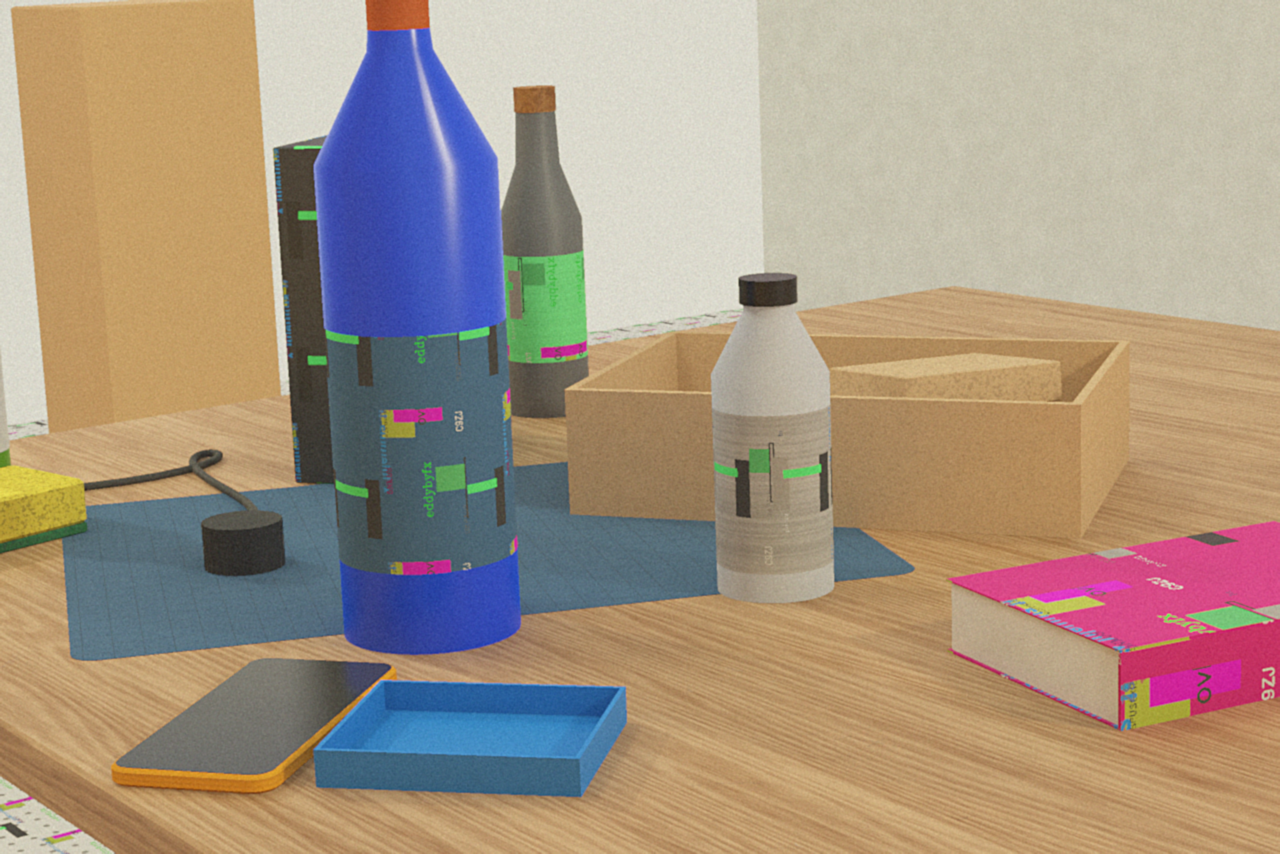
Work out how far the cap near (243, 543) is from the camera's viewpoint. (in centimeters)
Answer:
In this image, the depth of the cap near (243, 543) is roughly 130 cm.
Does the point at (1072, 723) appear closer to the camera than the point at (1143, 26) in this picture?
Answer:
Yes.
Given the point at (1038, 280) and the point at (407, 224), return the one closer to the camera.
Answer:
The nearer to the camera, of the point at (1038, 280) and the point at (407, 224), is the point at (407, 224).
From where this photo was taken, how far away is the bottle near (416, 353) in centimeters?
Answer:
Looking through the camera, the bottle near (416, 353) is about 112 cm away.
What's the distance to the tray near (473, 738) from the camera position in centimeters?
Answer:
From where the picture was taken, the tray near (473, 738) is about 102 cm away.
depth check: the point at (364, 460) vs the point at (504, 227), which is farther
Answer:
Of the point at (364, 460) and the point at (504, 227), the more remote from the camera is the point at (504, 227).
